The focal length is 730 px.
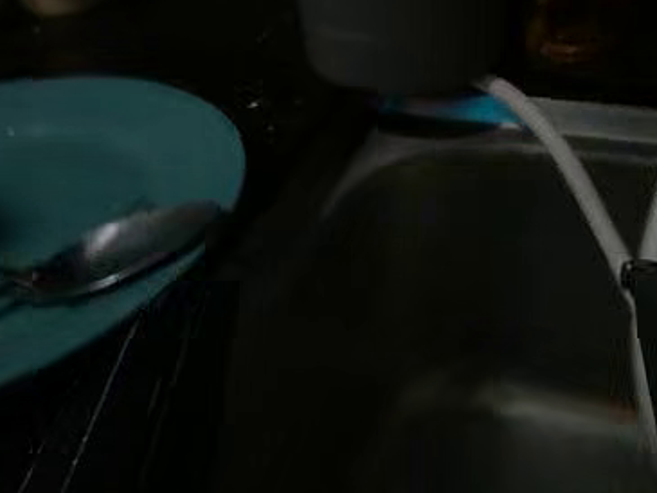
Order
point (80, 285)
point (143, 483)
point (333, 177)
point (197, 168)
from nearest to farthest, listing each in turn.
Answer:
point (143, 483) < point (80, 285) < point (197, 168) < point (333, 177)

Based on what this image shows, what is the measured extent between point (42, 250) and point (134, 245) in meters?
0.050

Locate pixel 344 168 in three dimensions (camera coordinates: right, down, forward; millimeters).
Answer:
(8, -41, 375)

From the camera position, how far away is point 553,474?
433 mm

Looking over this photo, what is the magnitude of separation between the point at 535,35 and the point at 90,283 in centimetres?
26.9

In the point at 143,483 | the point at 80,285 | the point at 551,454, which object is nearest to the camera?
the point at 143,483

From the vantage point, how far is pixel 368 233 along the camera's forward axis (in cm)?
37.7

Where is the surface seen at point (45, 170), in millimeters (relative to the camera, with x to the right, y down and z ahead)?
(-126, -35, 331)

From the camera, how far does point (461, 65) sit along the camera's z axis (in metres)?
0.364

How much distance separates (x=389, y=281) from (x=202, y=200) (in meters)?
0.155

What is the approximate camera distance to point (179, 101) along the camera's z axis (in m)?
0.337

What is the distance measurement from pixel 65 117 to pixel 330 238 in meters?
0.139

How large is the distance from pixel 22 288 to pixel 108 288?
32 mm

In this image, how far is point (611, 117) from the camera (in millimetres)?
369

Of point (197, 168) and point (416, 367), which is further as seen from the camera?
point (416, 367)

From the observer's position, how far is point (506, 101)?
376mm

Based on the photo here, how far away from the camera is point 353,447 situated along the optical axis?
0.416 m

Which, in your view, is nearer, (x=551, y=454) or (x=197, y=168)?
(x=197, y=168)

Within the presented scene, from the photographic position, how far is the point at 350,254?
36.7cm

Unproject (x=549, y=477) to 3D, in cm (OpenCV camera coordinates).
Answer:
(13.0, 13.5, 43.1)

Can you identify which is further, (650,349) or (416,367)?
(416,367)

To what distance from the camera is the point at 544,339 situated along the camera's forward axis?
0.437 meters
